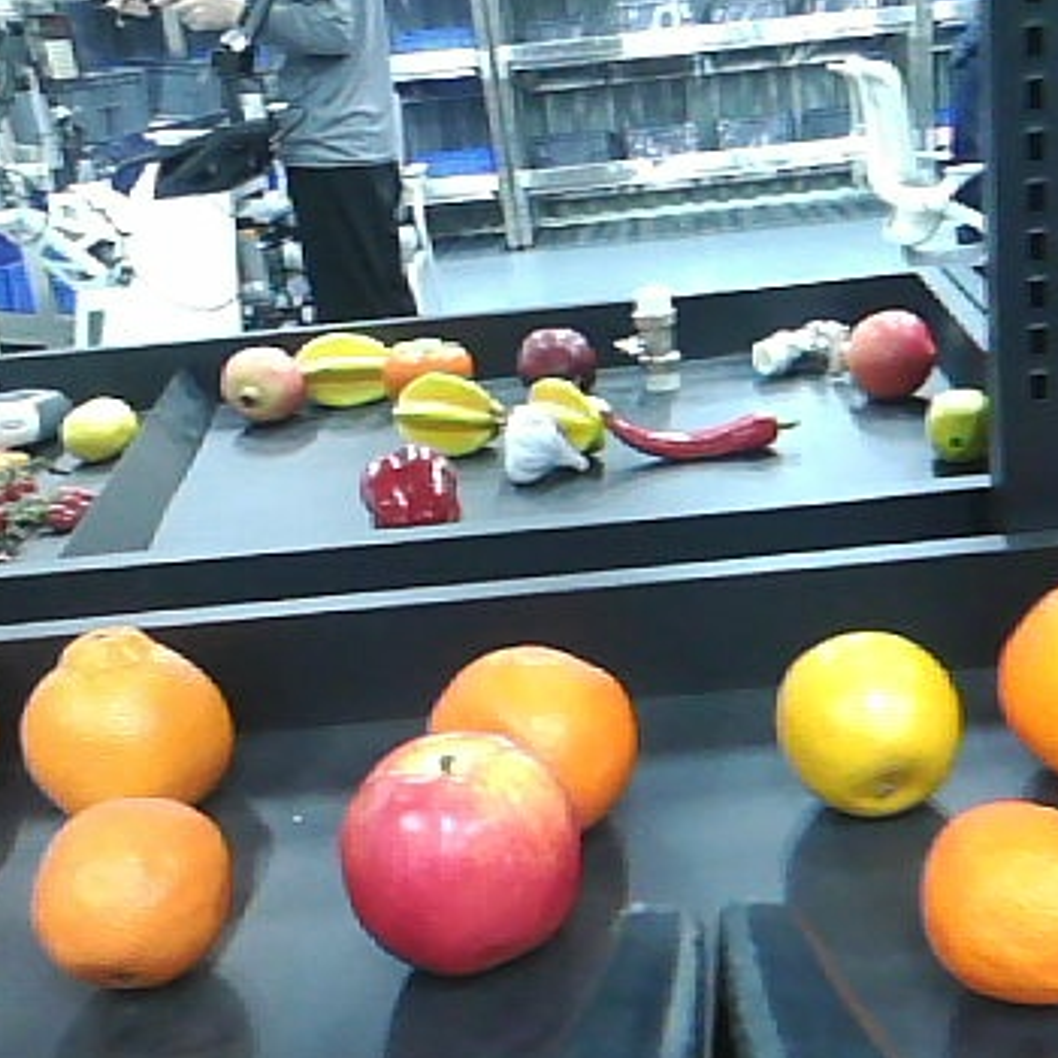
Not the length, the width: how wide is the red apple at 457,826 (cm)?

9.2 centimetres.

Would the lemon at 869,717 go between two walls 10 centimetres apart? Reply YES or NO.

YES.

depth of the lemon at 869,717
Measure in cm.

65.9 centimetres.

